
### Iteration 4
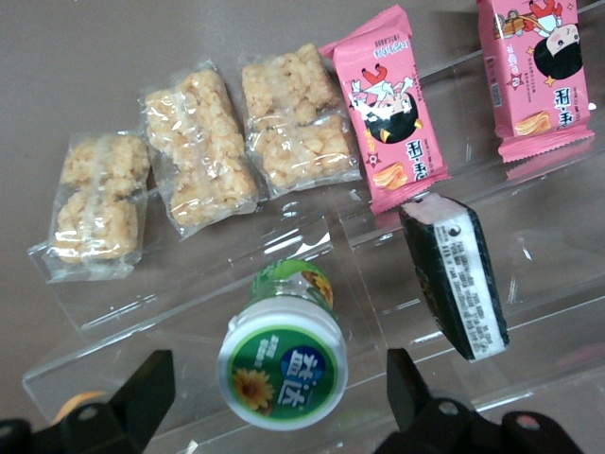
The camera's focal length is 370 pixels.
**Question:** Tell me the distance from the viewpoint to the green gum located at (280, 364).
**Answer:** 5.8 inches

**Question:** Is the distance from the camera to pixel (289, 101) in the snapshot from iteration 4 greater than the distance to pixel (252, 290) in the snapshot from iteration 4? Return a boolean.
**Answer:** true


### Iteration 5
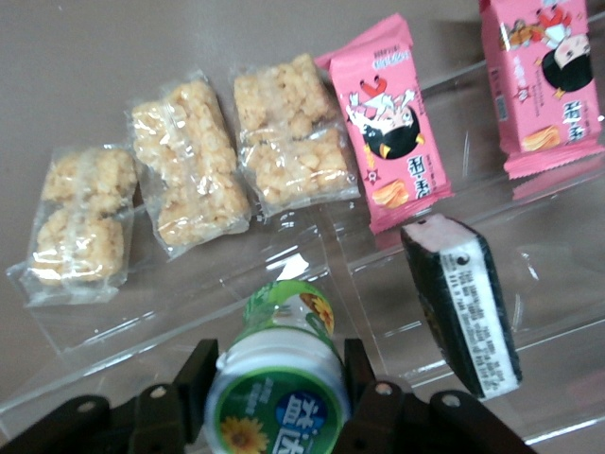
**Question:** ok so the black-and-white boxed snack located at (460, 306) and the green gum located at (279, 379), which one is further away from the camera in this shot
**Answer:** the black-and-white boxed snack

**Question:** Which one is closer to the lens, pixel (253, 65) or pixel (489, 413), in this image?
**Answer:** pixel (489, 413)

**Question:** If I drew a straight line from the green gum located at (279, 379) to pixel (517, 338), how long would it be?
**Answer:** 10.5 inches


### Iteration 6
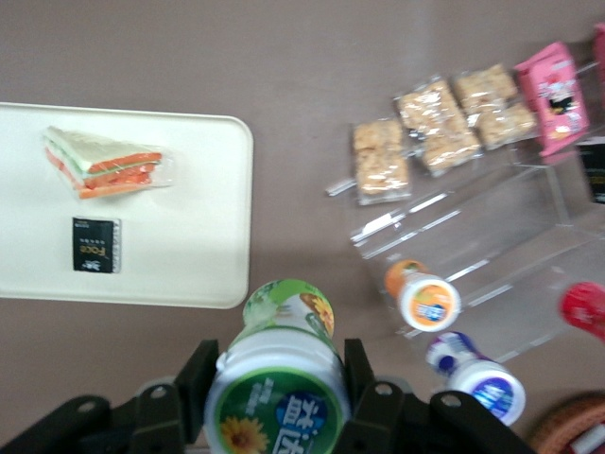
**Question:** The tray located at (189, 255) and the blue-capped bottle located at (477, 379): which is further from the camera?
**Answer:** the tray

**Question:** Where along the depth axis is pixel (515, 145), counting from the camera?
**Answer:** 19.6 inches

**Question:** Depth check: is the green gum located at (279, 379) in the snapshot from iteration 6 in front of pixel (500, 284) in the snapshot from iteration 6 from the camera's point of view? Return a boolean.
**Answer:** true

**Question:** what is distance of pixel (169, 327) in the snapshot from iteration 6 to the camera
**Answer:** 21.0 inches

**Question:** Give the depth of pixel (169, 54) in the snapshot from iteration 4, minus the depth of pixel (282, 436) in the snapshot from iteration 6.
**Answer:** 6.2 inches

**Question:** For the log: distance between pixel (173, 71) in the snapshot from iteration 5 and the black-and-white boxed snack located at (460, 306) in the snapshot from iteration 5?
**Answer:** 10.1 inches

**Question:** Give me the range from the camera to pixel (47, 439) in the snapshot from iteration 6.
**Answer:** 3.4 inches

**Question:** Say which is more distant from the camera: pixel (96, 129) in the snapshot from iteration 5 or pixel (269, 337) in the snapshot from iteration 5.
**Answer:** pixel (96, 129) in the snapshot from iteration 5

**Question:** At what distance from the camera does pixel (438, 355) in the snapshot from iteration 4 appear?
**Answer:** 13.0 inches

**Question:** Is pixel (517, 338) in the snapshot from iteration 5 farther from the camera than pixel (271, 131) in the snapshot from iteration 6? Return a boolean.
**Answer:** false

